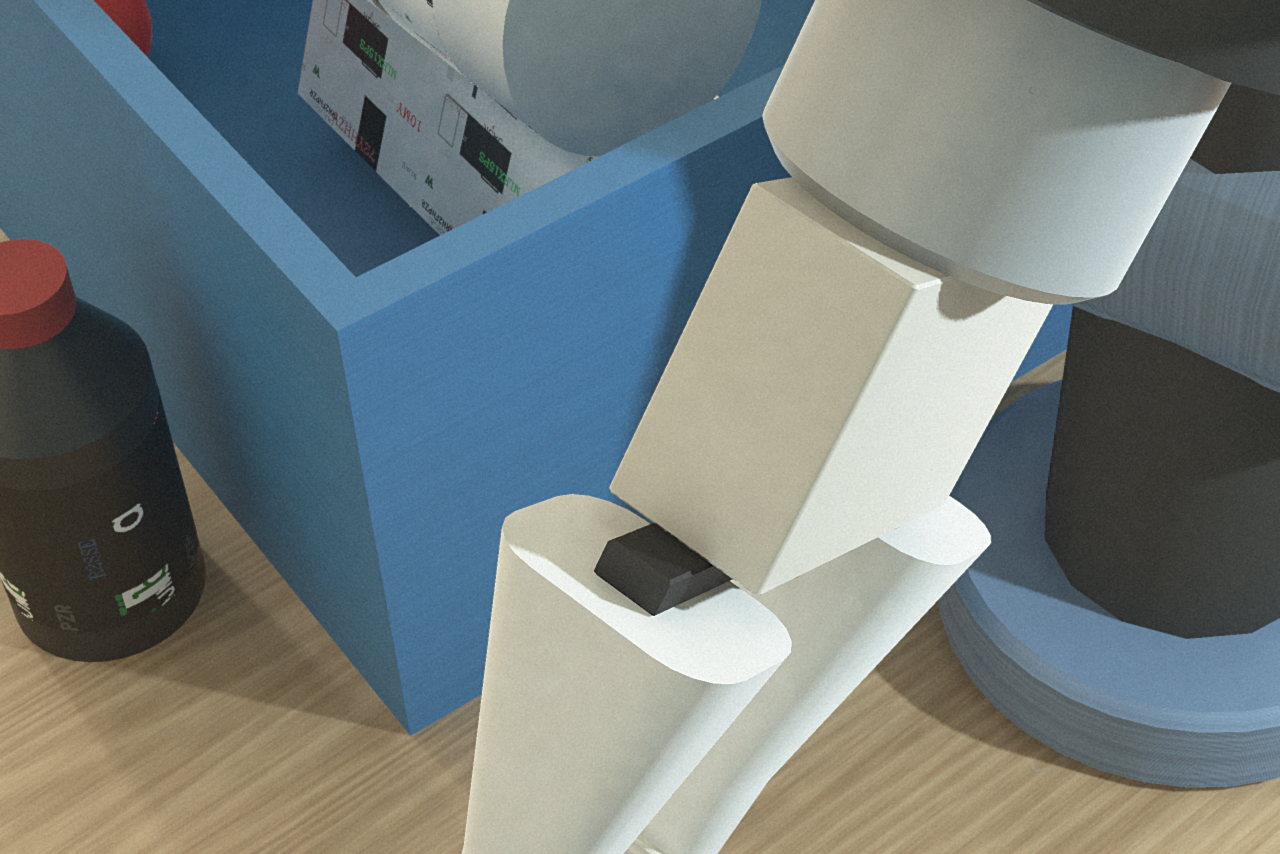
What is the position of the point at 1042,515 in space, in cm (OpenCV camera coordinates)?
(12.0, 2.6, 69.8)

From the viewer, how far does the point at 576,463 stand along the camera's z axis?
66.2 cm

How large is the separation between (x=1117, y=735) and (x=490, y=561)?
0.604ft

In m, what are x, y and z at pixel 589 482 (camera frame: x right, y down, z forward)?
(-0.015, 0.016, 0.671)

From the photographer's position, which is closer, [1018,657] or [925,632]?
[1018,657]

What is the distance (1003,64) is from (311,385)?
34.6 cm

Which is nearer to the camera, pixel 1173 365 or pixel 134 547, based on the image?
pixel 1173 365

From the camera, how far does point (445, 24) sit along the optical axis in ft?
2.185

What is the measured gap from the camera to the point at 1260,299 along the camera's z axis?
0.545 metres

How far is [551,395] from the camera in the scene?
636 millimetres

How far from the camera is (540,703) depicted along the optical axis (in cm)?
31.9

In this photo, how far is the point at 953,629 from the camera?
69.8 cm

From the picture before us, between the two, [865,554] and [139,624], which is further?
[139,624]

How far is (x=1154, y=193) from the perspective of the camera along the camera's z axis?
12.11 inches

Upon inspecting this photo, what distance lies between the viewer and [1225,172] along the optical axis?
538 millimetres

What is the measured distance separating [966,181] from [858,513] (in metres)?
0.057

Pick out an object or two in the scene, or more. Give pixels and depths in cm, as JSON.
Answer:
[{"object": "bottle", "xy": [86, 473], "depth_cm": 65.8}]

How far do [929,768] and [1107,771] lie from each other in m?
0.051
